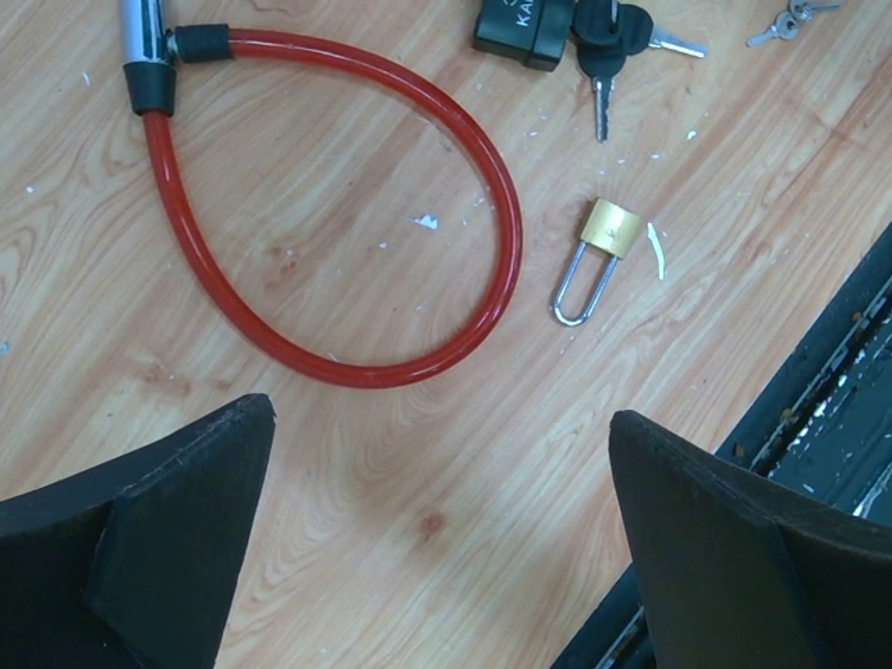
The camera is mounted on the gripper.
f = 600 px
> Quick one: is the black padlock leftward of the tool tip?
nope
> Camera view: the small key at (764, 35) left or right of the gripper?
right
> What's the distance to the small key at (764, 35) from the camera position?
14.1 inches
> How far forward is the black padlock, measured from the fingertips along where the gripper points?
9.6 inches
